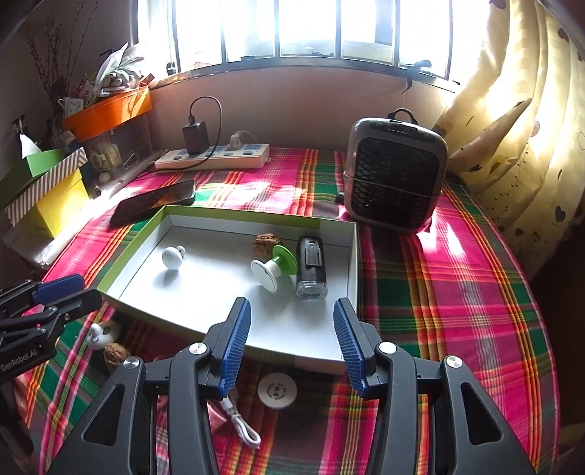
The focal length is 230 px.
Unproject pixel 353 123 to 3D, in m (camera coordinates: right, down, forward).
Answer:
(0.143, -0.271, 0.488)

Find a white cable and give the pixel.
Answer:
(241, 422)

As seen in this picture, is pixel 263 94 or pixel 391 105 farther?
pixel 263 94

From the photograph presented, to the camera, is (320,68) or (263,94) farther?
(263,94)

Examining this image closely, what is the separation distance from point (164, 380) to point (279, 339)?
0.128 metres

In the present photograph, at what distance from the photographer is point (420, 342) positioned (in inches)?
6.63

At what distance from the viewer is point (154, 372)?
0.063m

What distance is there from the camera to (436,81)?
14.97 inches

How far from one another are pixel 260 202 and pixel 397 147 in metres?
0.200

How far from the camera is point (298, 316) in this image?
0.194m

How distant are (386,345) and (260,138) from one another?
1.870 ft

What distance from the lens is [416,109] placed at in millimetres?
430

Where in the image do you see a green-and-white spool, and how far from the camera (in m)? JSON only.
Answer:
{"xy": [273, 268], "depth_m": 0.204}

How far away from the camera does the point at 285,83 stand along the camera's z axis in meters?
0.457

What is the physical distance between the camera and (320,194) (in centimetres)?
34.8

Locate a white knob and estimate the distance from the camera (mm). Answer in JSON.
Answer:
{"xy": [172, 257], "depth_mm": 223}

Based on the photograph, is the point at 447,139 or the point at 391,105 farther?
the point at 391,105

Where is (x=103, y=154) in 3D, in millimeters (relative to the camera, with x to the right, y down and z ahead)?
(-486, -220, 423)

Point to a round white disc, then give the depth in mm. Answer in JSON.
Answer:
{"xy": [276, 391], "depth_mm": 131}

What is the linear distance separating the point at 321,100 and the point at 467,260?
0.447 meters

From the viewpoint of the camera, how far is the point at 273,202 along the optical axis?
33.1cm

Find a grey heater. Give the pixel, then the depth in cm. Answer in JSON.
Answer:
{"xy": [395, 180], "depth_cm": 23.2}
